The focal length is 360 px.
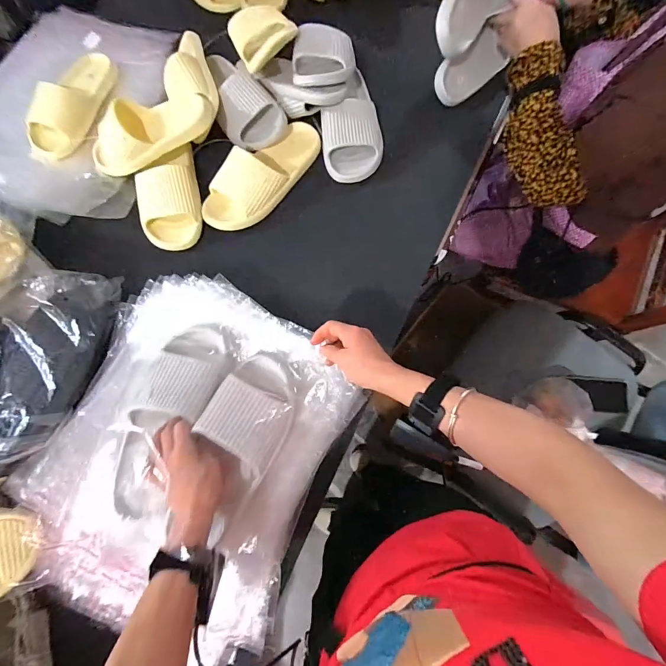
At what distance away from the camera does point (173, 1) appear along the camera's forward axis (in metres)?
0.789

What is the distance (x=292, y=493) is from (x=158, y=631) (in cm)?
20.0

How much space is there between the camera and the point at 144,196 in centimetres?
62.1

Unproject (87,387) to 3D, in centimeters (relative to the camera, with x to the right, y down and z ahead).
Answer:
(-34.9, 7.8, 50.8)

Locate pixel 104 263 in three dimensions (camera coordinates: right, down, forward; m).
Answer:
(-0.410, -0.125, 0.643)

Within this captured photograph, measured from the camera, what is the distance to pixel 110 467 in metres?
0.436

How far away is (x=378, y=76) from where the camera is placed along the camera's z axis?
2.434 feet

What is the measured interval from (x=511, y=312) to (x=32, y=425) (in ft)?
3.459

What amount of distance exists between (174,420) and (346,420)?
8.83 inches

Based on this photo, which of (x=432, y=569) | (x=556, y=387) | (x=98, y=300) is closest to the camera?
(x=432, y=569)

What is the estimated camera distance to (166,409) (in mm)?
467

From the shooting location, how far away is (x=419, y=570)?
1.201 ft

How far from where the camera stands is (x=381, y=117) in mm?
707

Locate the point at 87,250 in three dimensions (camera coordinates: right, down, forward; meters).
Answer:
(-0.439, -0.148, 0.639)

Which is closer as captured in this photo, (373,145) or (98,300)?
(98,300)

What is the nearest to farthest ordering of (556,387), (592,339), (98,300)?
(98,300)
(556,387)
(592,339)

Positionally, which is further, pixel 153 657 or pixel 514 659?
pixel 153 657

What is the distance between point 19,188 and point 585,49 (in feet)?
3.514

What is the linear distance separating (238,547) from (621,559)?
0.394 m

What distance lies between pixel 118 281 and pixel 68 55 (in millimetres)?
518

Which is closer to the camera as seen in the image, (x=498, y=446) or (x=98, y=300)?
(x=498, y=446)

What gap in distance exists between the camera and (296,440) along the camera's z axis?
494mm

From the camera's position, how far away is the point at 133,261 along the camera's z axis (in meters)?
0.640
